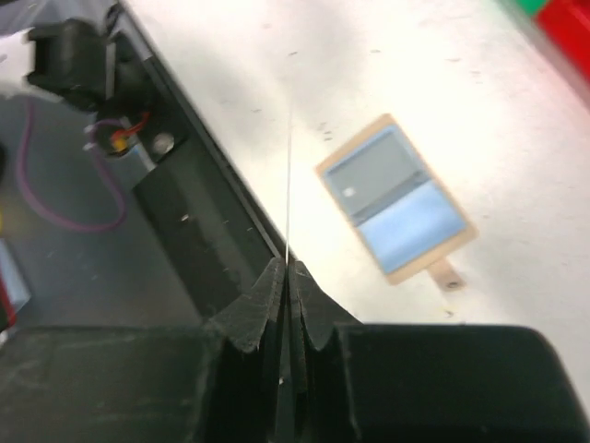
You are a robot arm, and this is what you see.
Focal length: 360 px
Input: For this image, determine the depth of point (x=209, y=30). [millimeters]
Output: The camera is 474 millimeters from point (x=209, y=30).
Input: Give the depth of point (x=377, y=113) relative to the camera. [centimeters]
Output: 39.9 centimeters or so.
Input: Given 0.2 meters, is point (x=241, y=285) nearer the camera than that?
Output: no
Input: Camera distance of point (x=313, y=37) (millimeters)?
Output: I'd estimate 423 millimeters.
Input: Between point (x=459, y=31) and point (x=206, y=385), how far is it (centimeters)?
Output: Looks like 43.3 centimeters.
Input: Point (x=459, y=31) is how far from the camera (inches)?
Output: Close to 14.5 inches.
